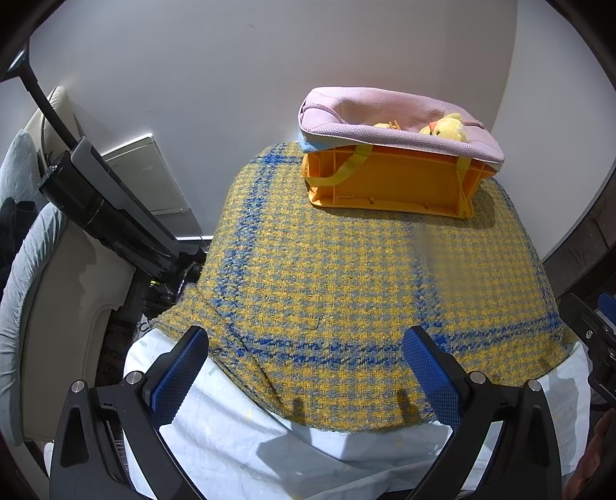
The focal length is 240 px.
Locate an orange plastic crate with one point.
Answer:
(389, 181)

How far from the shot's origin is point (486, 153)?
191 mm

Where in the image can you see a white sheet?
(270, 442)

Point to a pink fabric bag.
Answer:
[385, 115]

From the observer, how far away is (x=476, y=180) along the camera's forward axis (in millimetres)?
231

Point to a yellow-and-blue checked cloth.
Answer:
(347,277)

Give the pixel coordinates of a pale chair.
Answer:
[46, 308]

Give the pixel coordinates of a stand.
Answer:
[104, 208]

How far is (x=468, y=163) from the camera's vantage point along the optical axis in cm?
21.1
